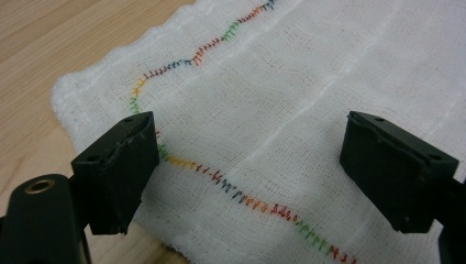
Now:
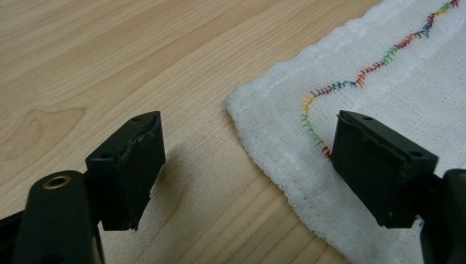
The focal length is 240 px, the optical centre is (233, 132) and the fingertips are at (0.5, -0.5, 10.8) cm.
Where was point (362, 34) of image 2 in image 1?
[207, 11]
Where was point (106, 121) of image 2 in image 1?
out of view
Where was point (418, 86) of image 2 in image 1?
[251, 58]
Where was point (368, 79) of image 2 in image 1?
[205, 56]
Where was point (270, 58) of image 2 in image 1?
[106, 46]
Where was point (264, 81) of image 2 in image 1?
[96, 68]
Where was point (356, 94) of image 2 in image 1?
[189, 71]
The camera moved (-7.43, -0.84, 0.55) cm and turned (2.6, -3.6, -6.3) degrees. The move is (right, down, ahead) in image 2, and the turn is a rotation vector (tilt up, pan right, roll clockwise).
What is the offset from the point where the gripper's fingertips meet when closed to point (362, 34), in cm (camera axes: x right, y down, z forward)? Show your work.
In image 1: (207, 11)
Lens distortion: small
With the camera's turn undone = (207, 11) rotated by (-2.6, 3.6, 6.3) degrees = (235, 23)
Disparity in x = 235 − 362 = -127 px
Pixels from centre = 235 − 233 = 2 px
Depth = (focal length × move right − pixels from centre × move ahead) ÷ disparity = (240 × (-7.43) − 2 × 0.55) ÷ (-127) = (-1783.2 − 1.1) ÷ (-127) = -1784.3 ÷ (-127) = 14.0 cm
Right of the camera = (x − centre x) × depth ÷ focal length = (362 − 233) × 14.0 ÷ 240 = 7.5 cm
Down from the camera = (y − centre y) × depth ÷ focal length = (34 − 132) × 14.0 ÷ 240 = -5.7 cm
Offset = (right, down, depth) − fingertips = (7.5, -5.7, 14.0) − (0.5, -0.5, 10.8) = (7.0, -5.2, 3.2) cm
Is that point where the fingertips would close? no
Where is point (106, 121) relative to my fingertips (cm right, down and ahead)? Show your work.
In image 1: out of view, so can't triangulate
Depth ≈ 11.3 cm
Right of the camera = (x − centre x) × depth ÷ focal length = (106 − 233) × 11.3 ÷ 240 = -6.0 cm
Down from the camera = (y − centre y) × depth ÷ focal length = (121 − 132) × 11.3 ÷ 240 = -0.5 cm
Offset = (right, down, depth) − fingertips = (-6.0, -0.5, 11.3) − (0.5, -0.5, 10.8) = (-6.5, 0.0, 0.5) cm
Is that point where the fingertips would close? no
